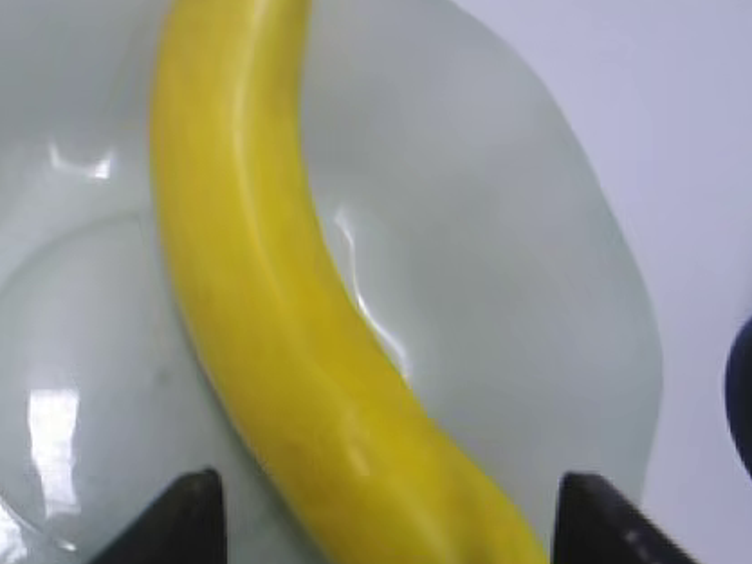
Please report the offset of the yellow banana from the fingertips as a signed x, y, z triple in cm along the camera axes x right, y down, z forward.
(-2.2, -3.1, 7.3)

